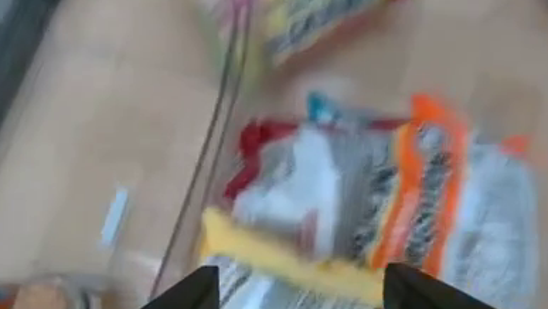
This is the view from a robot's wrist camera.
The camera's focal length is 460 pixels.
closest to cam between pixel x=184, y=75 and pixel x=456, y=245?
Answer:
pixel x=456, y=245
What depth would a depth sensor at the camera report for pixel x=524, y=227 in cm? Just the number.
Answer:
19.2
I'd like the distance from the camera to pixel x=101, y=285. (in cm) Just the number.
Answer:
27.7
